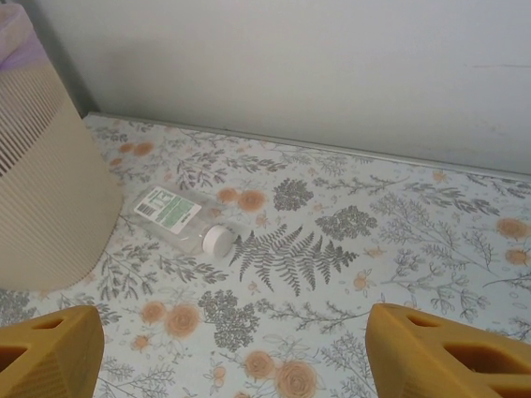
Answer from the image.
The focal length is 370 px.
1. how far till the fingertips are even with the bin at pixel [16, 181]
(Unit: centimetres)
29.3
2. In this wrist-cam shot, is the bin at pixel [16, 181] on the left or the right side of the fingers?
left
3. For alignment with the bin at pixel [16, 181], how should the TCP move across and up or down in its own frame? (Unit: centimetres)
left 23.6, then down 9.7
